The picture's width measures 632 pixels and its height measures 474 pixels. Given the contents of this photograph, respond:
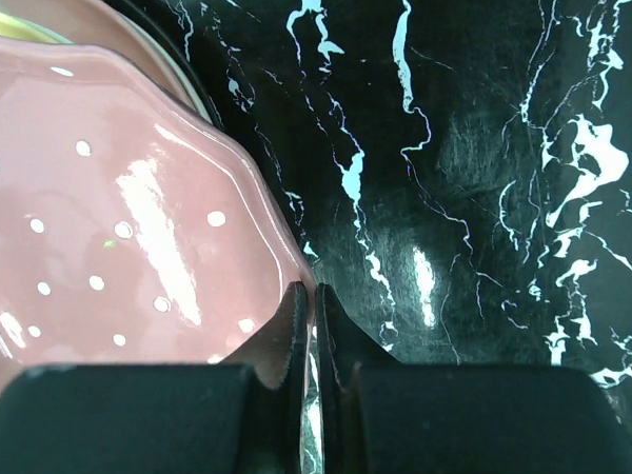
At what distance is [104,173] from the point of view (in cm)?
16.2

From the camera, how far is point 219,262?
16.3 cm

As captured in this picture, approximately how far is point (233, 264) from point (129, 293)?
60 millimetres

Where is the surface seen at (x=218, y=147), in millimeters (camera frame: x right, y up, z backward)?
(-34, 31, -143)

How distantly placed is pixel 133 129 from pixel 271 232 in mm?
63

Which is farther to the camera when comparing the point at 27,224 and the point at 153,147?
the point at 27,224

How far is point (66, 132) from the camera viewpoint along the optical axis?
158 millimetres

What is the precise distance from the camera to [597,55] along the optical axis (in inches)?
7.60

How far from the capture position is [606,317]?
0.776 ft

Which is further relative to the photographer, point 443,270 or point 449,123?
point 443,270

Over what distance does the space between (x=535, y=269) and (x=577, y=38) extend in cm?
12.0

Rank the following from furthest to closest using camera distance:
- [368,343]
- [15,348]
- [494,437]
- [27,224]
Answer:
[15,348] → [27,224] → [368,343] → [494,437]

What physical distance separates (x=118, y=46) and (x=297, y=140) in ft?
0.32

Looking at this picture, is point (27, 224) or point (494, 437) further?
point (27, 224)

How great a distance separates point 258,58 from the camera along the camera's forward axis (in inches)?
8.79

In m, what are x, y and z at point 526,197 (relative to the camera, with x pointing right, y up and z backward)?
(0.114, 0.021, -0.222)

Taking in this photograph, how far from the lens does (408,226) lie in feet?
0.79

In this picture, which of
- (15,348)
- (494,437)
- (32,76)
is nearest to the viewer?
(494,437)

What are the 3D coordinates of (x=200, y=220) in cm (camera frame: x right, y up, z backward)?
(-4.4, 0.6, -15.8)

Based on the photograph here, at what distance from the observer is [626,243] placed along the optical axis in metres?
0.22

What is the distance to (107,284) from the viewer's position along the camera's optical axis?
188 mm

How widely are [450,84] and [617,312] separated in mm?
162

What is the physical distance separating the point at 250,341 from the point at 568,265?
0.21 metres
